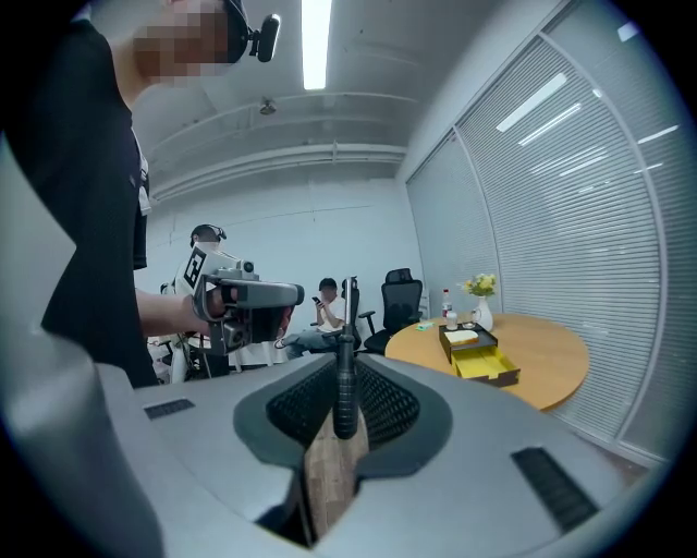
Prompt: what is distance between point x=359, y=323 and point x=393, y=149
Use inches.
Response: My estimate is 93.2 inches.

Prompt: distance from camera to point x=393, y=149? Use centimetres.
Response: Looks like 183.7 centimetres.

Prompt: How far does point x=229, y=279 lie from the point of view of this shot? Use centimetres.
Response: About 18.4 centimetres from the camera.

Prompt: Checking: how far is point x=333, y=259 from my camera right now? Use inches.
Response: Point x=333, y=259 sits about 85.5 inches away.

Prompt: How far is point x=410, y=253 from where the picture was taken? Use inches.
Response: About 88.9 inches from the camera.

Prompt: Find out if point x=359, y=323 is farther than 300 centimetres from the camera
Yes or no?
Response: no

